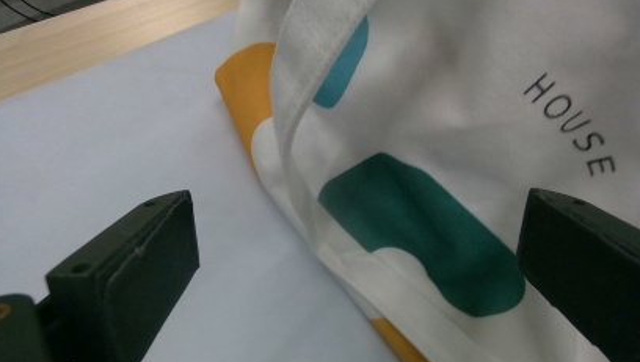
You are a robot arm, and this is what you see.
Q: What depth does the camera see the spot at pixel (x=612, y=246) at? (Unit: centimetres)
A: 7cm
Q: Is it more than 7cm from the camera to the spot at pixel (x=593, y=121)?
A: yes
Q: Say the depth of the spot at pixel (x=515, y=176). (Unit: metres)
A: 0.14m
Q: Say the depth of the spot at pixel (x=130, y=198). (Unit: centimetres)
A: 23cm
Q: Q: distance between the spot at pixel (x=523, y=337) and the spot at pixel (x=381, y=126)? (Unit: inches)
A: 5in
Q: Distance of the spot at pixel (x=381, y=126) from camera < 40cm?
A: yes
